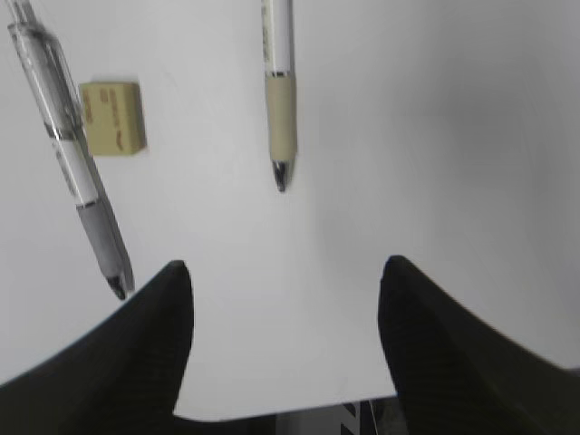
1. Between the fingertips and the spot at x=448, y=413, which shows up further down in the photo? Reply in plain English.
In the photo, the spot at x=448, y=413 appears further down.
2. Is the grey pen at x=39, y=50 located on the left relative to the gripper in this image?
yes
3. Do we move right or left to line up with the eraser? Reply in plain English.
The lateral correction needed for the eraser is to the left.
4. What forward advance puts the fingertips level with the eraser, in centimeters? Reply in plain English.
Projected onto the approach axis, the distance from the fingertips to the eraser comes to 9.7cm.
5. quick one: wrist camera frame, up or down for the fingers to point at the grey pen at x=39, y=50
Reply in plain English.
Aiming the end effector at the grey pen at x=39, y=50 requires, in the camera image, a move up.
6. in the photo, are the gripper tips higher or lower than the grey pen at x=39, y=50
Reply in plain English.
The gripper tips are lower in the photo.
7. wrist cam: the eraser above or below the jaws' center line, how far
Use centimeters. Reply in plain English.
On the wrist cam picture, the eraser is away from where the fingers aim, vertically, by 3.0cm up.
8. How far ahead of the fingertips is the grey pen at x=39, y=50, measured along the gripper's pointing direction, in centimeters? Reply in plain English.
The approach depth from the fingertips to the grey pen at x=39, y=50 is about 10.6cm.
